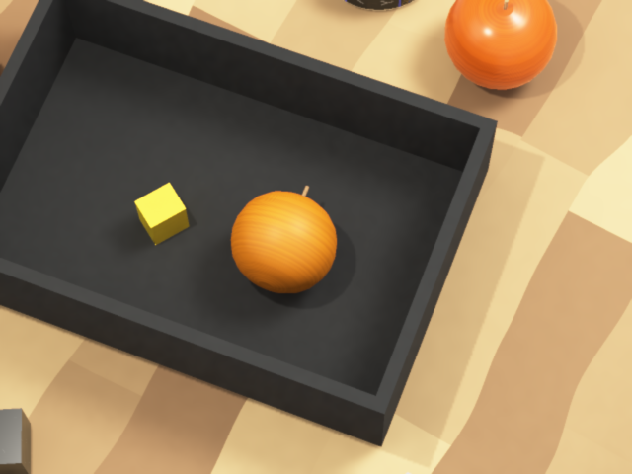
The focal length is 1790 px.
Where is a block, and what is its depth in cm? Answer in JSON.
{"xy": [162, 213], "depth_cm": 112.8}
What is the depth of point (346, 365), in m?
1.121
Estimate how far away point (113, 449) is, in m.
1.106
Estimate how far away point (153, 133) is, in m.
1.182
